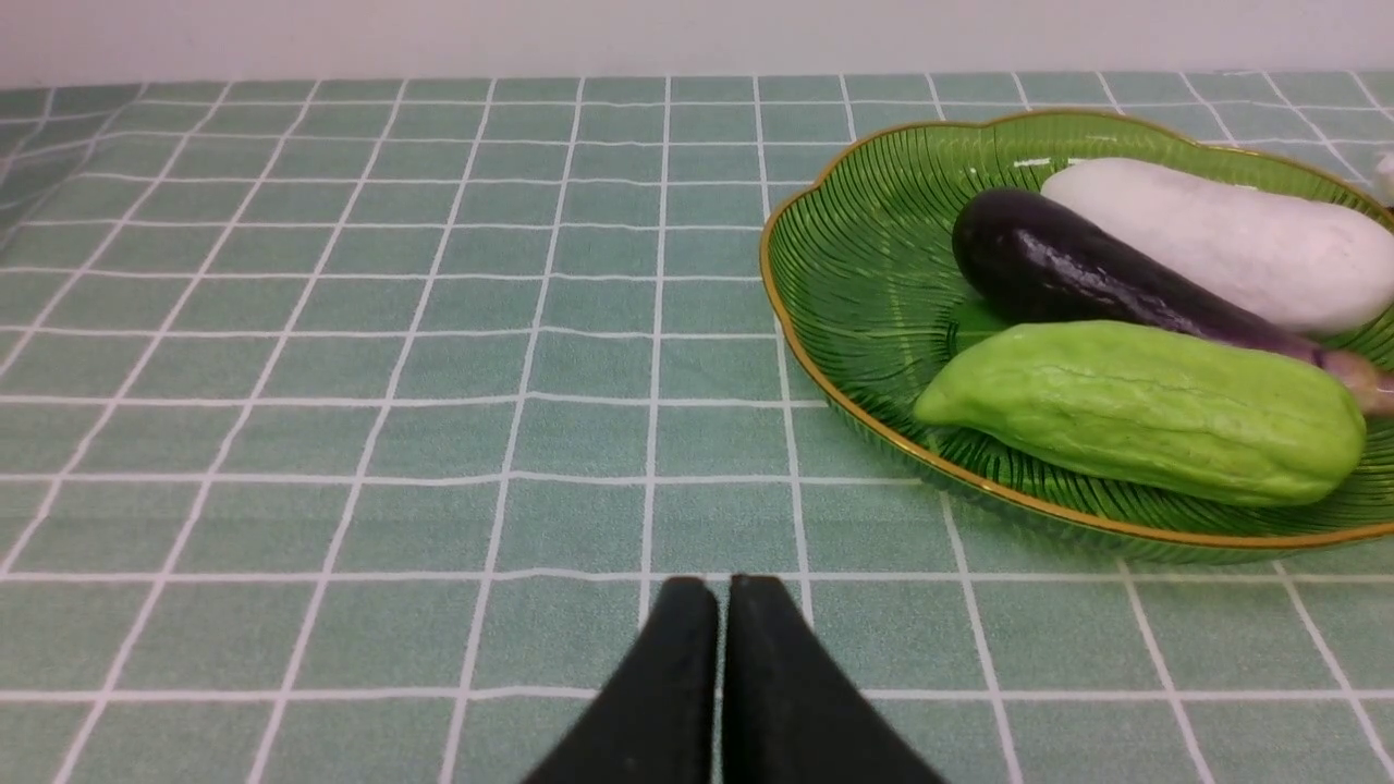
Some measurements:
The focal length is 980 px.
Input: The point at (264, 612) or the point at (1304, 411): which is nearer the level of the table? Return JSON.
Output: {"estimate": "point at (264, 612)"}
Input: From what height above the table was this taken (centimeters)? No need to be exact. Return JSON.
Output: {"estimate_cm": 23}
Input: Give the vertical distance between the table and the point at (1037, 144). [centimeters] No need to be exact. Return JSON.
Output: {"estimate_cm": 4}
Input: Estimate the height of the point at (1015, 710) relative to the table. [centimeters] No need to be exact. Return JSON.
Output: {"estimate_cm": 0}
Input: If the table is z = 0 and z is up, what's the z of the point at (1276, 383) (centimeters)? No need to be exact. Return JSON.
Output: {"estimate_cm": 4}
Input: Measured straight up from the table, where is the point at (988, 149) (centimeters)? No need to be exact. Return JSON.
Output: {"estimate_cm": 4}
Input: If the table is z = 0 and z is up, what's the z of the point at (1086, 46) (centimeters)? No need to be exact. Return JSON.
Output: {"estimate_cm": 2}
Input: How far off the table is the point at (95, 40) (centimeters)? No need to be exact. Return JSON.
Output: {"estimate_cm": 2}
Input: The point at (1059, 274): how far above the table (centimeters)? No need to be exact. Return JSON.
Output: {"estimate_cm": 3}
